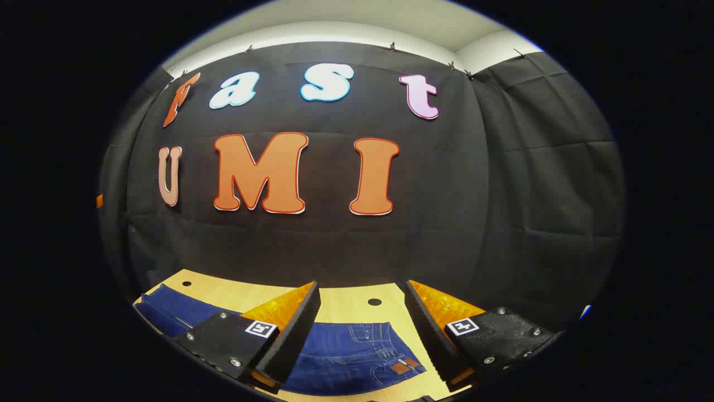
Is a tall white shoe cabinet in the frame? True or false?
False.
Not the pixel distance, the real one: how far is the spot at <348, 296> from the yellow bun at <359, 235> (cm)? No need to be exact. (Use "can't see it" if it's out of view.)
can't see it
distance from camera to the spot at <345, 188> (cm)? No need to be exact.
59 cm.
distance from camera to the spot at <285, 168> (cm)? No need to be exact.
54 cm.
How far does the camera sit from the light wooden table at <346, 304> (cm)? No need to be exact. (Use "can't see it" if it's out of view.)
55 cm.
